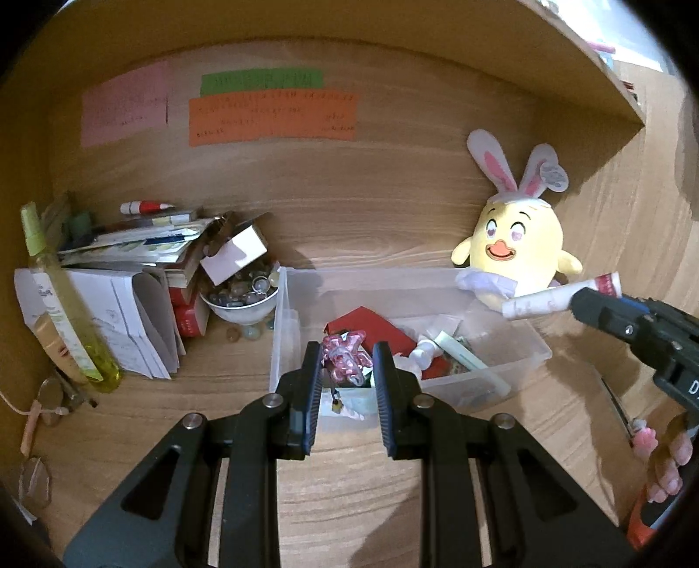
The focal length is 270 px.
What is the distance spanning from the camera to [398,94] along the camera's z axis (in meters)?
0.279

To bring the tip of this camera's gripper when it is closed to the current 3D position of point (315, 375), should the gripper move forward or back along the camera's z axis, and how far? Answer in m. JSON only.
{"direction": "back", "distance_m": 0.036}

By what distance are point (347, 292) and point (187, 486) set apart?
0.915 feet

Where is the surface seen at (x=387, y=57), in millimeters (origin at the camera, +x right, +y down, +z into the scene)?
(48, -281, 245)

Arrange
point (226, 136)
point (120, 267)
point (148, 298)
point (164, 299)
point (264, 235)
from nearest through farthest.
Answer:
point (120, 267) < point (148, 298) < point (164, 299) < point (226, 136) < point (264, 235)

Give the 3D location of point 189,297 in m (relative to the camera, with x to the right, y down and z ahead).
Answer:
(-0.176, 0.016, 0.259)

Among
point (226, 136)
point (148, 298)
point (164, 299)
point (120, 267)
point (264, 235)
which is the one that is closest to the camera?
point (120, 267)

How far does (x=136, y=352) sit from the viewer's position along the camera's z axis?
20.3 cm

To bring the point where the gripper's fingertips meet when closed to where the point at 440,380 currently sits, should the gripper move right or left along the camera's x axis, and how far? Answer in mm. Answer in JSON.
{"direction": "right", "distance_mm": 68}

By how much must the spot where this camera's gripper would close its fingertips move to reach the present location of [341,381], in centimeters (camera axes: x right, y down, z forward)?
(-0.6, 5.1, 9.2)

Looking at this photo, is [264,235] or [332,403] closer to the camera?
[332,403]

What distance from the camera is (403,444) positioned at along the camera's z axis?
6.5cm

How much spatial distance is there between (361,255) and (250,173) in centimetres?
19.8

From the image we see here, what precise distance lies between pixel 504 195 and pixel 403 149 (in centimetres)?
16.6

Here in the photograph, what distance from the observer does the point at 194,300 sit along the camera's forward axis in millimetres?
263

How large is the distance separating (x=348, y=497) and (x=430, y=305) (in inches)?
10.09

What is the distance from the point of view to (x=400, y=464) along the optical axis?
0.190m

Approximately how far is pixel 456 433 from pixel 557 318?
429 millimetres

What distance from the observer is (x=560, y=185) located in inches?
11.56

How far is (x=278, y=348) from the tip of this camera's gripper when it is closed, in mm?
85

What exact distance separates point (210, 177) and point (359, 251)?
0.235m

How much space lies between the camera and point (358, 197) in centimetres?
34.9

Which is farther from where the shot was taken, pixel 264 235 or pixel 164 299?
pixel 264 235

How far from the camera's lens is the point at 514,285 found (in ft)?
0.961

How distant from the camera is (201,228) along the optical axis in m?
0.228

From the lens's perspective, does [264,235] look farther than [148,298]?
Yes

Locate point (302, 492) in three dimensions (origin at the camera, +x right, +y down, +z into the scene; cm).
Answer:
(-3.7, 16.7, 16.3)
